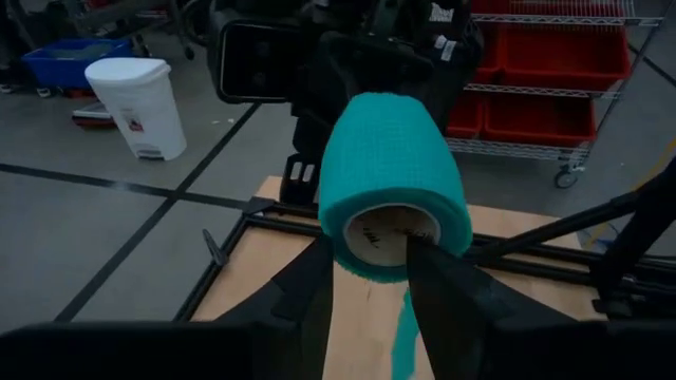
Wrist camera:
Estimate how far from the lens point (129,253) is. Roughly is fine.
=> 170cm
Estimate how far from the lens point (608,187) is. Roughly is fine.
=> 194cm
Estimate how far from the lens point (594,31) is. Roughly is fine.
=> 175cm
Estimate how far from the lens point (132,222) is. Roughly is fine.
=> 187cm
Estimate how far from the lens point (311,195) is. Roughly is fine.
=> 24cm
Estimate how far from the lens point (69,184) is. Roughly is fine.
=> 214cm
